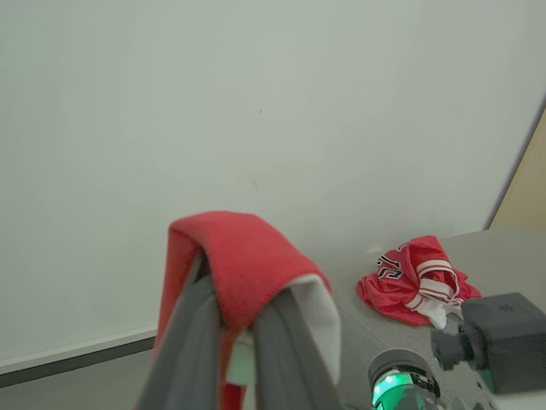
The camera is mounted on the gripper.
Planning a pinch grasp on the jersey near (x=412, y=280): how wide is it in centimeters?
13.3 cm.
At what distance from the camera does the jersey near (x=412, y=280) appear in centimeters?
55.3 cm.
